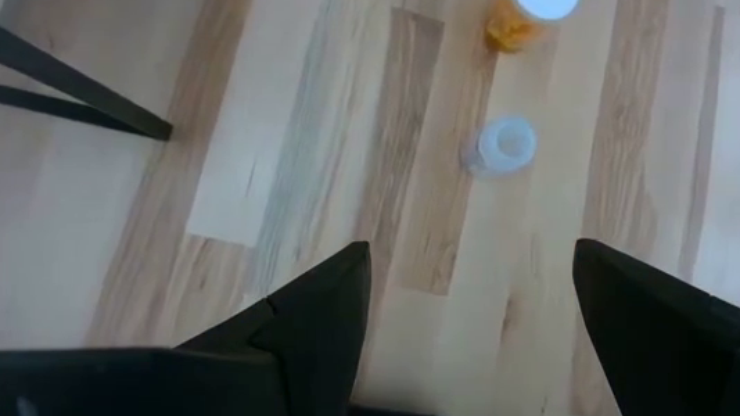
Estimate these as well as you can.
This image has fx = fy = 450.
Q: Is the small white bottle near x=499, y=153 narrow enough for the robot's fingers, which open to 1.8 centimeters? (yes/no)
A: No
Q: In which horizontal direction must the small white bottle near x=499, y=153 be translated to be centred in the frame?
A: left
